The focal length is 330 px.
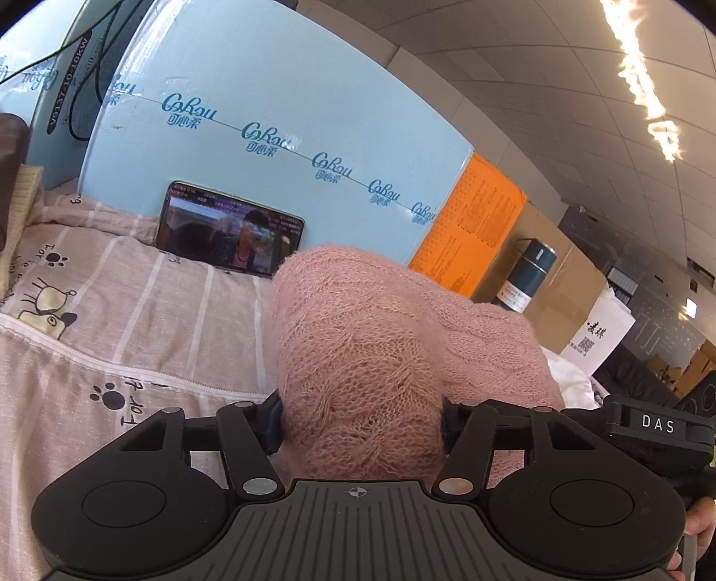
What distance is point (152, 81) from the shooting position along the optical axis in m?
0.21

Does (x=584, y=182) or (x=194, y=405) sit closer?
(x=194, y=405)

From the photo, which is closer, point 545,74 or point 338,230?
point 338,230

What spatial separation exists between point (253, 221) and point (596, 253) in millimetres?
6822

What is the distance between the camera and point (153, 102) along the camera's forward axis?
220mm

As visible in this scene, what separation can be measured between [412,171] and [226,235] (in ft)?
0.86

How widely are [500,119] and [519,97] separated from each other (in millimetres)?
1021

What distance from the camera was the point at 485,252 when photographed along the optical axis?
0.63 meters

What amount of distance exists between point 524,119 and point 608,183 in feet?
4.75

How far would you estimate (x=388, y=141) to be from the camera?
14.93 inches

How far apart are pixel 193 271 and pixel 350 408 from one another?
0.22 m

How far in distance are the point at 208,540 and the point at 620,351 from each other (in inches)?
92.57

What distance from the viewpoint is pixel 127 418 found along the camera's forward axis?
12.8cm

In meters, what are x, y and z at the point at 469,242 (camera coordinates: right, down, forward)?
(0.211, -0.127, 0.609)

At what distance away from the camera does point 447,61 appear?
3.11 metres

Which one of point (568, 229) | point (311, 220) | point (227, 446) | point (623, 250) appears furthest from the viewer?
point (568, 229)

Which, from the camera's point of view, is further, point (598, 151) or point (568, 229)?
point (568, 229)

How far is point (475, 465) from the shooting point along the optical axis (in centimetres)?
6.7

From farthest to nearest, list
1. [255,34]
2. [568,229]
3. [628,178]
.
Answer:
[568,229] > [628,178] > [255,34]

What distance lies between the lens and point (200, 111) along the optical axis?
0.824 feet

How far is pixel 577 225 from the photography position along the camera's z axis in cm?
539.7

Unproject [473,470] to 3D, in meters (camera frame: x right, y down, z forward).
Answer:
(0.026, 0.036, 0.066)

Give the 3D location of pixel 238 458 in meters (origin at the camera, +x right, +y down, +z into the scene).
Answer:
(-0.029, 0.036, 0.070)
